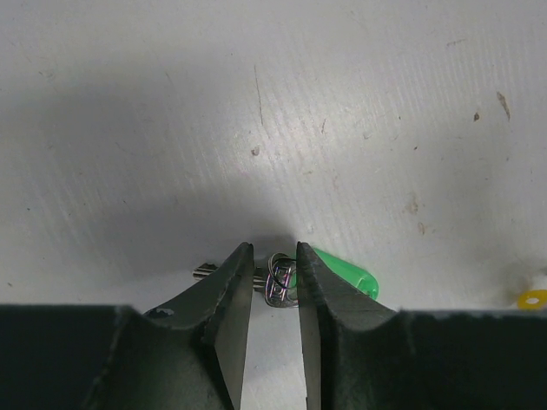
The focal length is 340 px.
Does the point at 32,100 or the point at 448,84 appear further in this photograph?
the point at 448,84

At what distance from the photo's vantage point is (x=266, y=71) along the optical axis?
14.0cm

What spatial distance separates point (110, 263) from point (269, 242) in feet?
0.220

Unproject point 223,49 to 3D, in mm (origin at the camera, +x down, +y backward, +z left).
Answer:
(-62, -135, 20)

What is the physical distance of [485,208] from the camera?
0.174 m

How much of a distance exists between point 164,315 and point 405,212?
0.422ft

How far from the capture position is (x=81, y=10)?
123 millimetres

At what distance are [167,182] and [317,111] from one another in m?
0.070

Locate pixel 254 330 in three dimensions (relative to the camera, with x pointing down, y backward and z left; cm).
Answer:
(5.9, -15.9, 0.9)

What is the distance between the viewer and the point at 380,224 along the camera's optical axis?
0.534 feet

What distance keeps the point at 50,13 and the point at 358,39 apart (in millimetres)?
118

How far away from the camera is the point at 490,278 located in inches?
7.17

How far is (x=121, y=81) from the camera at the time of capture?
13.0 centimetres

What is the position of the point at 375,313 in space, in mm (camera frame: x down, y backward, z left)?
(24, -73, -22)

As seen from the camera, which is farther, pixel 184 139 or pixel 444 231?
pixel 444 231

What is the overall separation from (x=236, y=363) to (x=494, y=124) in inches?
6.45

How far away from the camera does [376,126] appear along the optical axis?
0.154 m

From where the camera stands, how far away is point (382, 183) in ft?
0.522

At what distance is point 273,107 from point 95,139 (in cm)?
7.1

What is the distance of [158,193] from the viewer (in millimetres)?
139

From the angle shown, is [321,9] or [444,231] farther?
[444,231]
